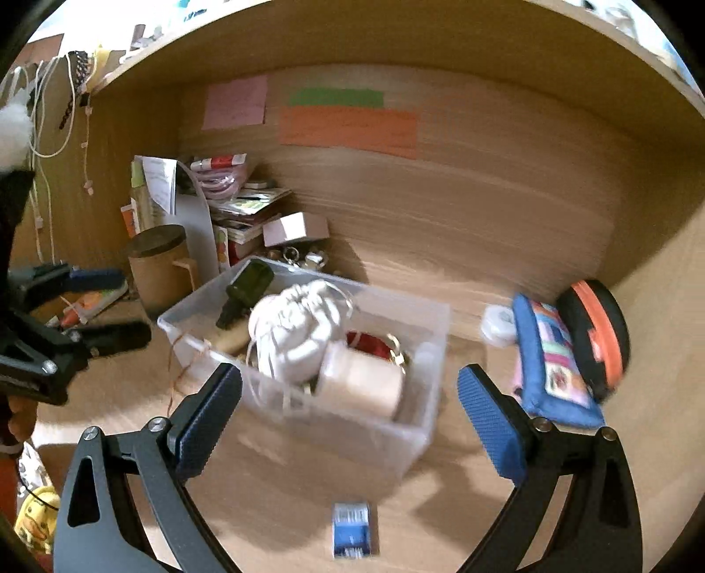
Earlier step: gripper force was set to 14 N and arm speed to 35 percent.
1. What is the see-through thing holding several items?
A clear plastic bin
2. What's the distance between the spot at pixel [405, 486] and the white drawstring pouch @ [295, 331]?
16.4 centimetres
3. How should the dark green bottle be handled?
Grip gently and keep it upright
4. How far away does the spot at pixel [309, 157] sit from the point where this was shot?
36.4 centimetres
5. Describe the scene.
A robot gripper with blue pads reaches over a wooden desk with a shelf above it. A clear plastic bin holds a white cloth bundle, a dark green bottle and other small items. Papers and a mug-like container sit to the left, and pouches lean on the right.
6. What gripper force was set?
The gripper force was set to 14 N.
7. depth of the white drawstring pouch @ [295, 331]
22.5 centimetres
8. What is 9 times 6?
54
